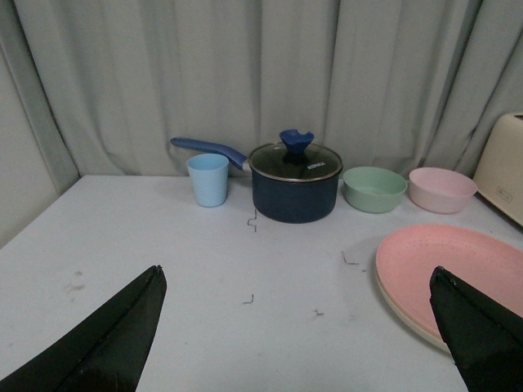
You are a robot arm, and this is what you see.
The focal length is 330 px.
What's the straight distance from pixel (313, 308) over to the pink plate at (457, 265), in centimetres? Answer in a sentence.
Answer: Taking depth into account, pixel (313, 308) and the pink plate at (457, 265) are 22.5 centimeters apart.
Could you figure out which of the pink plate at (457, 265) and pixel (415, 190) is farther away? Answer in a sentence.
Answer: Comparing pixel (415, 190) and the pink plate at (457, 265), the more distant object is pixel (415, 190).
I want the one farther from the camera, pixel (491, 210) or pixel (313, 308). Answer in a sentence.
Answer: Of the two, pixel (491, 210) and pixel (313, 308), the farther is pixel (491, 210).
Can you tell how far pixel (306, 83) is from the camera, in centimetres? Answer in a sentence.
Answer: Along the camera's viewing axis, pixel (306, 83) is 58.1 centimeters out.
How far does pixel (229, 87) sit from pixel (491, 210), in centimetres? Answer in a sentence.
Answer: In the real scene, pixel (491, 210) and pixel (229, 87) are separated by 54.6 centimeters, point to point.
Find the depth of pixel (229, 87). Use centimetres. Answer in a sentence.
Answer: The range from the camera to pixel (229, 87) is 59.0 centimeters.
